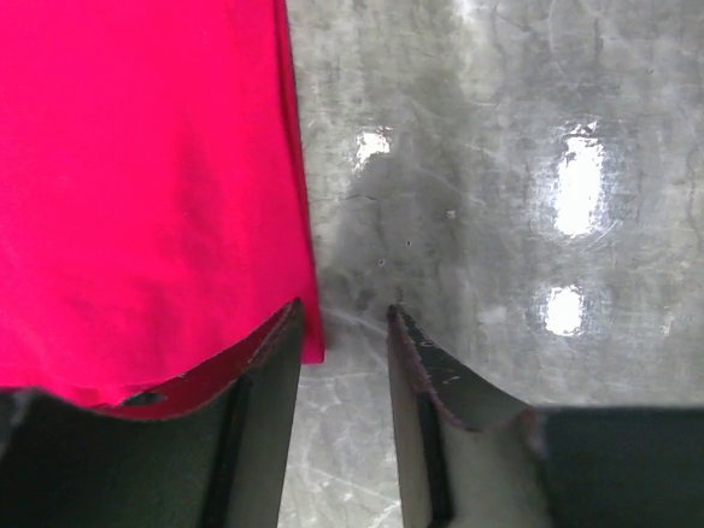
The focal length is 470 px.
The spot at pixel (217, 240) is farther from the camera than the spot at pixel (449, 375) by 6.4 cm.
In this image, the depth of the spot at pixel (271, 468) is roughly 10.5 cm.
The nearer to the camera, of the spot at pixel (98, 4) and the spot at pixel (223, 359), is the spot at pixel (223, 359).
Comparing the spot at pixel (485, 446) and the spot at pixel (242, 295), the more distant object is the spot at pixel (242, 295).
Measured in 3D, the distance from the spot at pixel (449, 375) to the spot at pixel (485, 446) is 4.8 cm.
